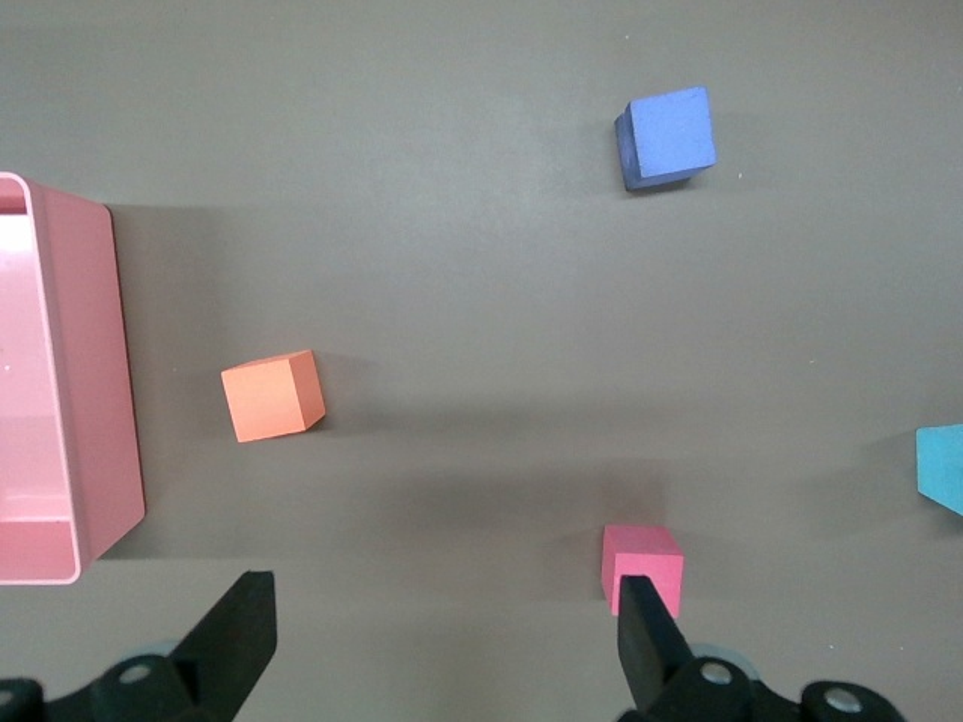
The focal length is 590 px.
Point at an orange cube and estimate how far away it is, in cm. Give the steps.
Location: (273, 391)
Edges: (229, 406), (319, 387)
Apparent size = sqrt((319 - 229)^2 + (406 - 387)^2) = 92 px
Real size: about 7.7 cm
Distance from the camera = focal length * real size / apparent size = 590 * 7.7 / 92 = 49.4 cm
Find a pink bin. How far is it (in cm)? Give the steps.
Location: (71, 488)
Edges: (72, 196), (72, 581)
Apparent size = 581 - 196 = 385 px
Real size: about 31.3 cm
Distance from the camera = focal length * real size / apparent size = 590 * 31.3 / 385 = 48.0 cm
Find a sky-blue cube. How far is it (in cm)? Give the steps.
Location: (664, 131)
Edges: (618, 148), (711, 128)
Apparent size = sqrt((711 - 618)^2 + (148 - 128)^2) = 95 px
Real size: about 7.3 cm
Distance from the camera = focal length * real size / apparent size = 590 * 7.3 / 95 = 45.3 cm
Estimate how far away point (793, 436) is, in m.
0.537
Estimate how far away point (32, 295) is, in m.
0.535
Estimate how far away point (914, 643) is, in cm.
56.6
